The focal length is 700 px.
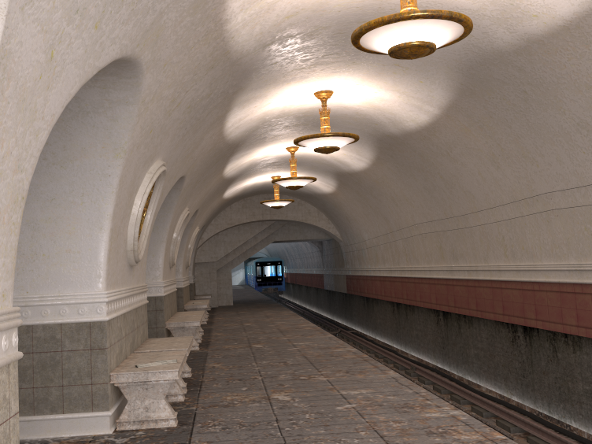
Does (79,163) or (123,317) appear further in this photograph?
(123,317)

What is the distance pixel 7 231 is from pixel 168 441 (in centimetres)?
300

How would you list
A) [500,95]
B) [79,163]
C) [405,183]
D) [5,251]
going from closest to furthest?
[5,251] → [79,163] → [500,95] → [405,183]

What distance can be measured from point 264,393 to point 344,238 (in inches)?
677

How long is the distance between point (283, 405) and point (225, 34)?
3.62m

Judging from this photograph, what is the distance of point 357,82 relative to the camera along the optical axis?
10.2m

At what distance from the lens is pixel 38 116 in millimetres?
3392

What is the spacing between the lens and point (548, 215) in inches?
380

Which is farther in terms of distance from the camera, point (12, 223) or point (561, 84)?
point (561, 84)

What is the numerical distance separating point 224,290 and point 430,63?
19.3 metres

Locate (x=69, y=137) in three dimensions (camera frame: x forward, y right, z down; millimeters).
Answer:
(5708, -1880, -703)

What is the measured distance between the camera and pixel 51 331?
605cm

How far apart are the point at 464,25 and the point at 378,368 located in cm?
494

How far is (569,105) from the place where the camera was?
7.82 m

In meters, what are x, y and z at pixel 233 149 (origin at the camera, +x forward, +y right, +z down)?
(13.09, -1.18, -1.36)

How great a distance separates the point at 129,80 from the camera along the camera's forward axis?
5.18 metres

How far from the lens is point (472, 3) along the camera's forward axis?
22.9 feet

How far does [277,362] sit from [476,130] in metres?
4.40

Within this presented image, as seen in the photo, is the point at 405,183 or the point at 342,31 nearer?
the point at 342,31

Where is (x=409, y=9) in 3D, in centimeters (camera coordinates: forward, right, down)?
(584, 95, -177)

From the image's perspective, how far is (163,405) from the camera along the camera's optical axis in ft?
20.5

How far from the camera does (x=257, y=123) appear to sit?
11818mm

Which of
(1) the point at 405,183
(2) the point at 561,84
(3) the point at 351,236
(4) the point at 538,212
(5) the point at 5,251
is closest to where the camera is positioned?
(5) the point at 5,251
